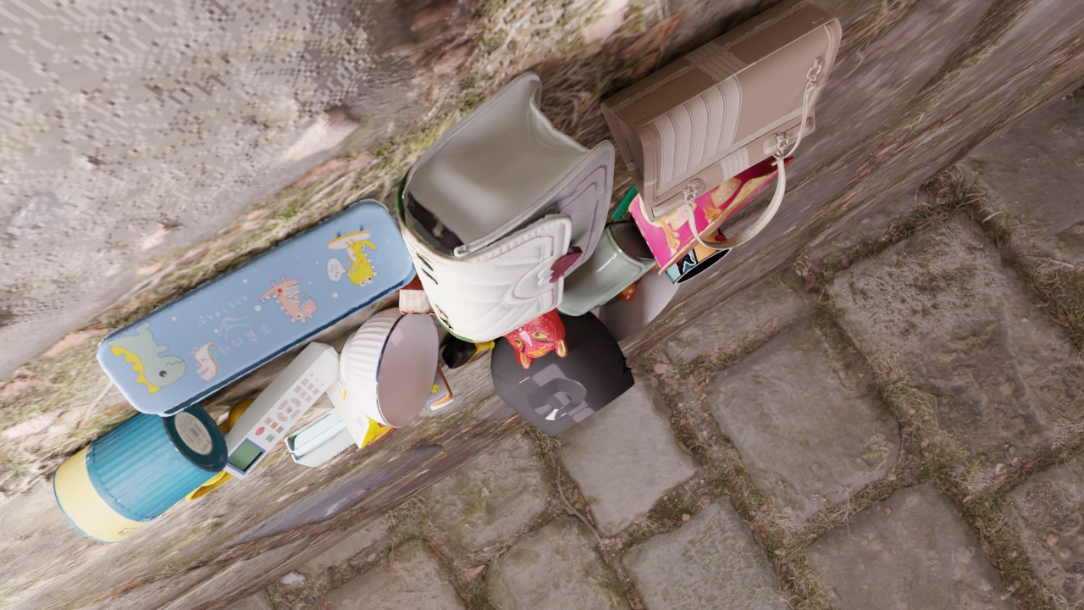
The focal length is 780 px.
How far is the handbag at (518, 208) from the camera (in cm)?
55.6
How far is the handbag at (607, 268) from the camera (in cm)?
96.6
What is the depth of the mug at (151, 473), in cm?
66.2
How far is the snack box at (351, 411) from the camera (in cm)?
84.5
